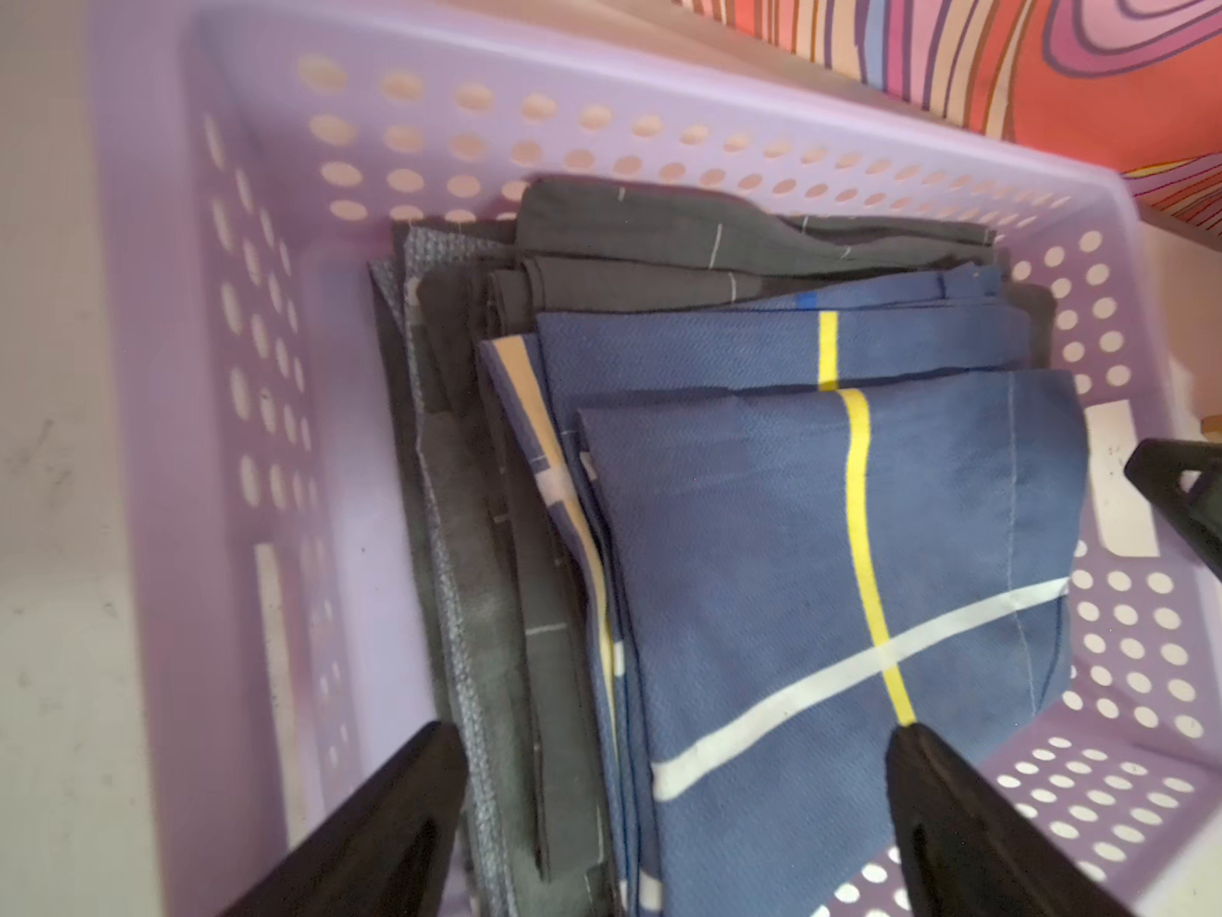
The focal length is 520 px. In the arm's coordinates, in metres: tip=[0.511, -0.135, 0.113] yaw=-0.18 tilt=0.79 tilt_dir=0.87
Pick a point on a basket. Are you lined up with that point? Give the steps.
Basket: at (295, 124)
Spot straight below the gripper: (597, 703)
Offset right in the image ≈ -0.076 m
Offset up in the image ≈ 0.121 m
Image right, in the arm's axes = (cos(yaw), sin(yaw)) = (cos(-0.18), sin(-0.18)) = (0.984, -0.179)
Image up, in the arm's axes = (-sin(yaw), cos(yaw)) = (0.179, 0.984)
Move = offset right × image right + offset up × image up = -0.076 × (0.984, -0.179) + 0.121 × (0.179, 0.984) = (-0.053, 0.133) m
New position = tip + move = (0.511, -0.135) + (-0.053, 0.133) = (0.458, -0.002) m
Length of the move = √((-0.053)² + 0.133²) = 0.143 m
Lined up (within 0.02 m)? 0.143 ≥ 0.02, so no
